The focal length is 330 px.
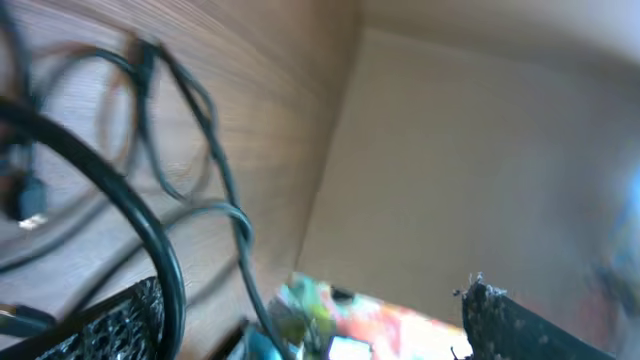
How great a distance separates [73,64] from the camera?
18.4 cm

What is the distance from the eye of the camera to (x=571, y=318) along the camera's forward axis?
884 mm

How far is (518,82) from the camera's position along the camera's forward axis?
0.849m

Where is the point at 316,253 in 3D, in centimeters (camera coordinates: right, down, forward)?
(-1.3, 23.0, 103.4)

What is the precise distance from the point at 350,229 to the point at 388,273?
0.175 meters

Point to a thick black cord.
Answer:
(150, 230)

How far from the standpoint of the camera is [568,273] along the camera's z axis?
2.847 feet

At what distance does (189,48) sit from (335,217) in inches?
30.83

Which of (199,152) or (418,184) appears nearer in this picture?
(199,152)

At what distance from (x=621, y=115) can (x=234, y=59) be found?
960 millimetres

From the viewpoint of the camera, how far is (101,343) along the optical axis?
0.068 m

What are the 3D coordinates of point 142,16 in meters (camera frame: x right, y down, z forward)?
(-0.121, -0.111, 0.217)

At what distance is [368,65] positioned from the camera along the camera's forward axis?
3.059 ft

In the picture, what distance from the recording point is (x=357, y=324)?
2.523 metres

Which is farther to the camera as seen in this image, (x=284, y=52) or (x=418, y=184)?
(x=418, y=184)

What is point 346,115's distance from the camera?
0.962 metres

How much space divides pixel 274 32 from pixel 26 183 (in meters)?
0.313

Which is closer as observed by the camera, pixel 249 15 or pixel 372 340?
pixel 249 15
